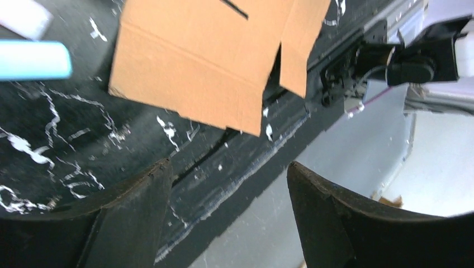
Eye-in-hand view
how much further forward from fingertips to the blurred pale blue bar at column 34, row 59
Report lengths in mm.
54

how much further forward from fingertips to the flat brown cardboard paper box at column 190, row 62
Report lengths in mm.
127

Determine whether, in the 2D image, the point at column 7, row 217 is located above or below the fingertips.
below

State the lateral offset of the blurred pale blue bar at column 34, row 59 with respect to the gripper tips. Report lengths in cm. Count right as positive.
-12.5

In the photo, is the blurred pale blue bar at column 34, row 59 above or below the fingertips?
above

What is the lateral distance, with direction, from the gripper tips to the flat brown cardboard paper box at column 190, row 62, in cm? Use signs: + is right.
-3.9

